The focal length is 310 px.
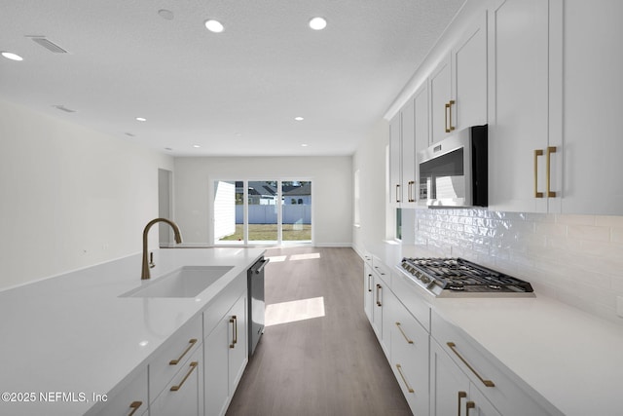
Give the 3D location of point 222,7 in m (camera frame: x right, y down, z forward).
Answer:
(-0.60, -1.35, 2.07)

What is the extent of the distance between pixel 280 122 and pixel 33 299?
4210 millimetres

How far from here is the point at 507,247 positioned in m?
1.81

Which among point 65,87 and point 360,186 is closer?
point 65,87

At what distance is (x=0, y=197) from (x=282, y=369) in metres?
4.41

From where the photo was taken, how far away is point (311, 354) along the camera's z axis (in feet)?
8.70

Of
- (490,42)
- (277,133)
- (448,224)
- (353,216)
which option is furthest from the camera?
(353,216)

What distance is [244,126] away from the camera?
534cm

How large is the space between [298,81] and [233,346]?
106 inches

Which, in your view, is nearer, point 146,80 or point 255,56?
point 255,56

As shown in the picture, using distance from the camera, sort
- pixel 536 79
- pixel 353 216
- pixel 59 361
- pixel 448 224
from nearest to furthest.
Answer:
pixel 59 361
pixel 536 79
pixel 448 224
pixel 353 216

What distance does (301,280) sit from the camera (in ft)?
16.7

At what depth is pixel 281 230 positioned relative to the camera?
8.87 meters

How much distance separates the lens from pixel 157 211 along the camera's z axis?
780cm

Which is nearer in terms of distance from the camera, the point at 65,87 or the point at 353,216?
the point at 65,87

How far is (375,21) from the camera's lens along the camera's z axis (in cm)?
225

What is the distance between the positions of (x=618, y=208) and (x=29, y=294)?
228 centimetres

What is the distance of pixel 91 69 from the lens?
10.1ft

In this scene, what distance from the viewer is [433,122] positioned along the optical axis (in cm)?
221

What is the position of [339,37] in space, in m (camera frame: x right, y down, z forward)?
(0.22, -1.37, 2.46)

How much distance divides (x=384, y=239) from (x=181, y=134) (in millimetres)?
4337

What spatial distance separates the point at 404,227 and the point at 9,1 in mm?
3969

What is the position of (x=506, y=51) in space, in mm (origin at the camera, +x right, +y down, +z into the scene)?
(886, -712, 1392)
